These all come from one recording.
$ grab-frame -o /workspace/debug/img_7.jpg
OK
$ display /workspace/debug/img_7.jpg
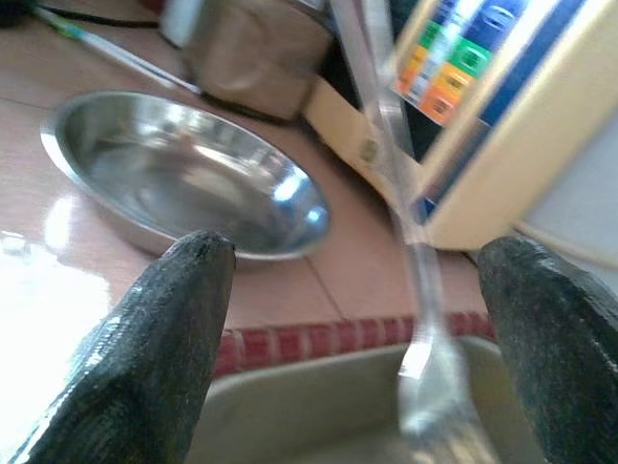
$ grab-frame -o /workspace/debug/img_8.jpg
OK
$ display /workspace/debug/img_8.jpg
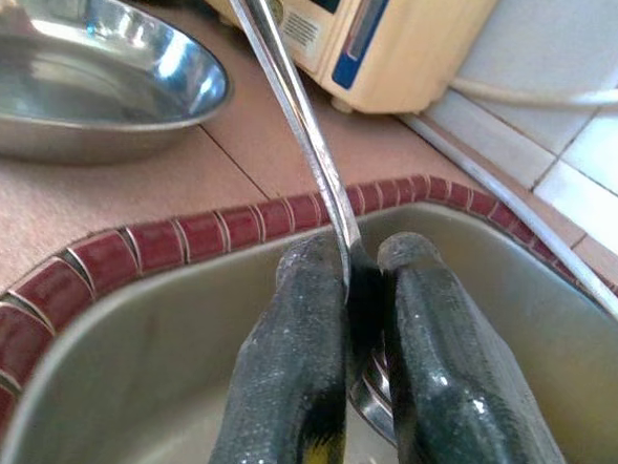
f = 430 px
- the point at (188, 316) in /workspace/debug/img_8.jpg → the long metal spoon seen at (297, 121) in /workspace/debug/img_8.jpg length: 14 cm
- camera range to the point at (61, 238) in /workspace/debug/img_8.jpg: 14 cm
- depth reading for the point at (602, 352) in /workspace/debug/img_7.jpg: 6 cm
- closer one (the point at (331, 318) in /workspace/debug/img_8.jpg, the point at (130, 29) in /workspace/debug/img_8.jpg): The point at (331, 318) in /workspace/debug/img_8.jpg
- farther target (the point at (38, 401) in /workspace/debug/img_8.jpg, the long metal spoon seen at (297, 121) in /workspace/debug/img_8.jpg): The point at (38, 401) in /workspace/debug/img_8.jpg
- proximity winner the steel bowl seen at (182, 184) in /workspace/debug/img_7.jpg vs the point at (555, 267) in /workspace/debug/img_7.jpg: The point at (555, 267) in /workspace/debug/img_7.jpg
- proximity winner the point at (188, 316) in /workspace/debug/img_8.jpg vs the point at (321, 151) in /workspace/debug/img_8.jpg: The point at (321, 151) in /workspace/debug/img_8.jpg
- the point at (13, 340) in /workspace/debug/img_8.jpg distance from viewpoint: 12 cm
